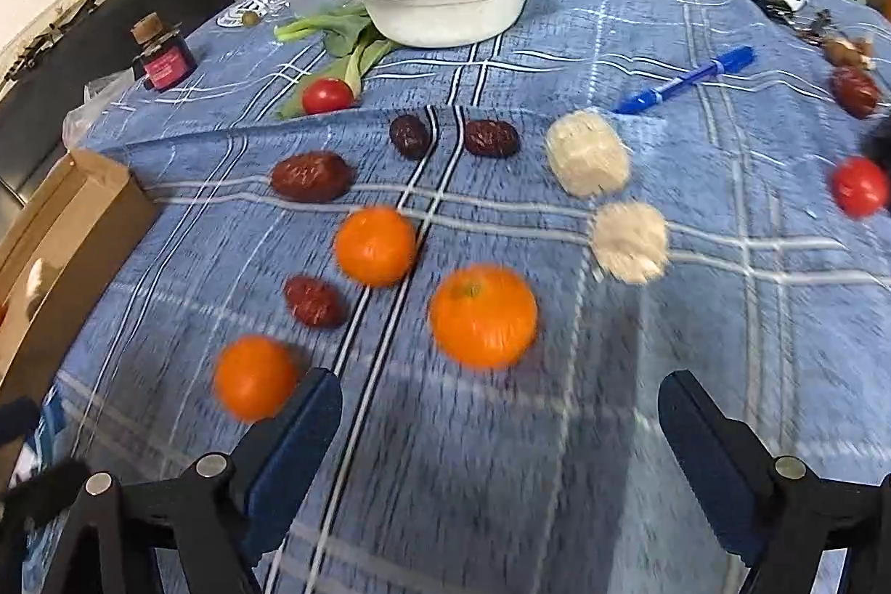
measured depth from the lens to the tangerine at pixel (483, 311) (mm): 140
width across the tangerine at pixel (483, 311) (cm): 3.6
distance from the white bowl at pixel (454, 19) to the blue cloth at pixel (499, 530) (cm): 28.3
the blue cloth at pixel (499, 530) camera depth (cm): 11.8
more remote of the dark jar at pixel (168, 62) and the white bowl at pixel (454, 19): dark jar
